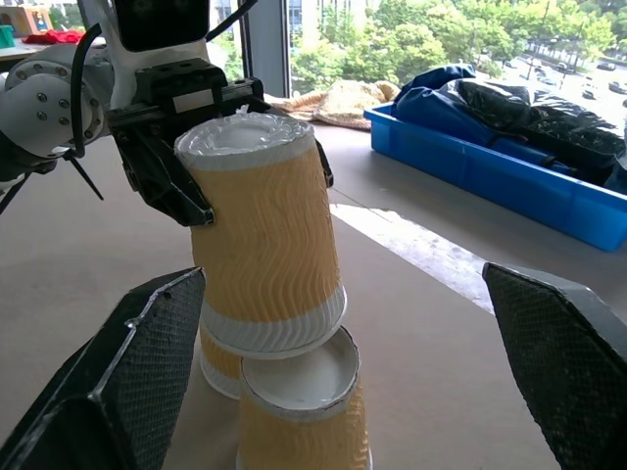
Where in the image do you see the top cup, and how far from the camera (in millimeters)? (263, 240), 152 millimeters
